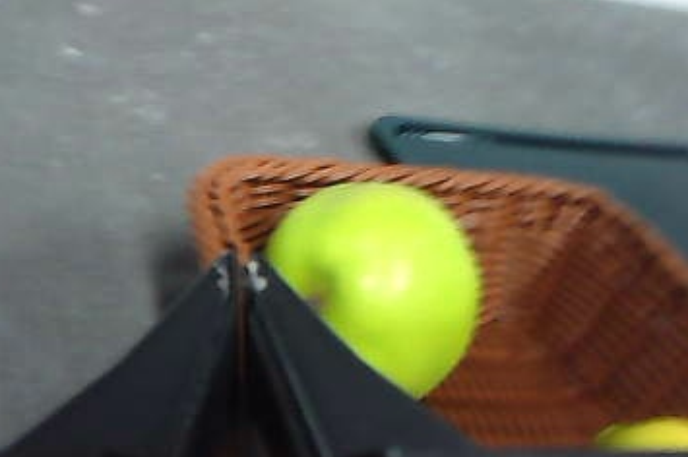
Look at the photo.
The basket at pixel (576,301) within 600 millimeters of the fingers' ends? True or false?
True.
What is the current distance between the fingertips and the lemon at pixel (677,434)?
19.0 centimeters in a straight line.
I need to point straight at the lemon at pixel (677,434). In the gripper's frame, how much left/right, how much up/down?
In the gripper frame, pointing the fingers straight at the lemon at pixel (677,434) calls for a shift of 12.6 centimeters to the right and 10.8 centimeters down.
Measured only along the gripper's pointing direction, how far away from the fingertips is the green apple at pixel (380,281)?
11.6 centimeters from the fingertips.
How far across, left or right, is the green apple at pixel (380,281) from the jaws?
Roughly 4.2 centimeters to the right.
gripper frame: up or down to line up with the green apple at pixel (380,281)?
It's down.
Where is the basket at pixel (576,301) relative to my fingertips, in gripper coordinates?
Move 13.9 centimeters to the right, 13.3 centimeters down and 20.0 centimeters forward.
